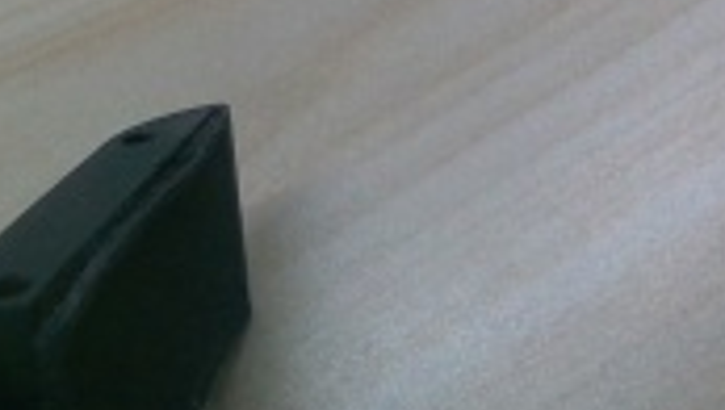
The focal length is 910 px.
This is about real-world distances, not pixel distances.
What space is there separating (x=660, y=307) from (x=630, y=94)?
2.8cm

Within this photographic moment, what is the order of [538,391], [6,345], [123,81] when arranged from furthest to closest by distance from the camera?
[123,81] → [538,391] → [6,345]

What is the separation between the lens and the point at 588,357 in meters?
0.103

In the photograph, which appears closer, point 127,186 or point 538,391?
point 127,186

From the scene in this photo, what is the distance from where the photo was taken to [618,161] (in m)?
0.111

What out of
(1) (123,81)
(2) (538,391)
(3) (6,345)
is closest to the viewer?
(3) (6,345)

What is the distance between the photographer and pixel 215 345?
95 millimetres

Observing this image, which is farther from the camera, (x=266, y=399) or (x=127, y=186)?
(x=266, y=399)

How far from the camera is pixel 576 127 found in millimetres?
114

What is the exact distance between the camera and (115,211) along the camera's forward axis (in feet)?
0.250

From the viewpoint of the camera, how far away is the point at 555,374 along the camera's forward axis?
0.103 meters

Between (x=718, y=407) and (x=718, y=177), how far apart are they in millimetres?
28

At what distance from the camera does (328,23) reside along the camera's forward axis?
12.5 cm

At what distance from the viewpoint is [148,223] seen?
7.8 centimetres

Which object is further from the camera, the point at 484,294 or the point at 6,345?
the point at 484,294

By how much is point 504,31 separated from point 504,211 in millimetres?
26

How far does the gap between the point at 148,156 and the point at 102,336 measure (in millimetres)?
19

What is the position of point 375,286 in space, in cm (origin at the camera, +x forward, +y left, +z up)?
(11.0, -0.2, -0.9)

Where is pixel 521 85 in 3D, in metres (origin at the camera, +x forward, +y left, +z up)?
(0.117, -0.021, 0.016)

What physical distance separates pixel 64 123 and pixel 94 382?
0.202 feet

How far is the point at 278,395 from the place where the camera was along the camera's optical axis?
107 mm

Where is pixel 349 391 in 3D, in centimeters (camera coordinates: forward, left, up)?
(10.6, 0.1, -2.1)
